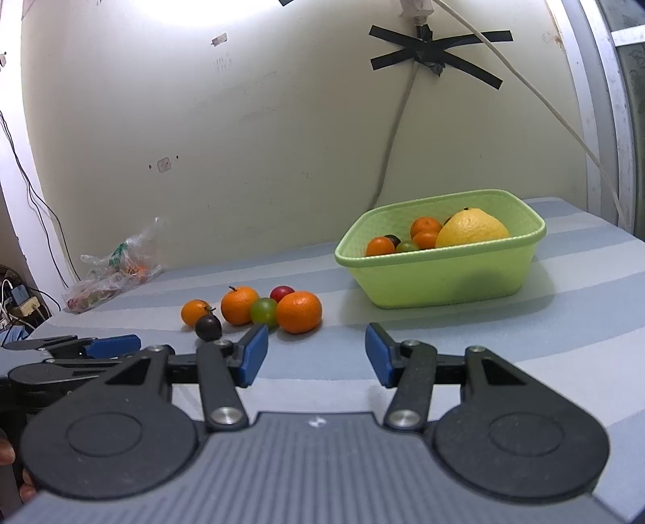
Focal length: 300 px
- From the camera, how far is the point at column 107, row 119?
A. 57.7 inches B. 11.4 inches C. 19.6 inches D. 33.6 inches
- C
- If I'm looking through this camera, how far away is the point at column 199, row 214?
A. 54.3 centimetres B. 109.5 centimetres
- A
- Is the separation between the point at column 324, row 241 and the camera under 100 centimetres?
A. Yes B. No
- A
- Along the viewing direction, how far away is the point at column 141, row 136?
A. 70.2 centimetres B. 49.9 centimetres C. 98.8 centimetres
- B
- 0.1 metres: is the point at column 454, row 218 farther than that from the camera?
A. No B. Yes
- B
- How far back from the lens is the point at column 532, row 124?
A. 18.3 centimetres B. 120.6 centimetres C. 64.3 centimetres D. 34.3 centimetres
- D
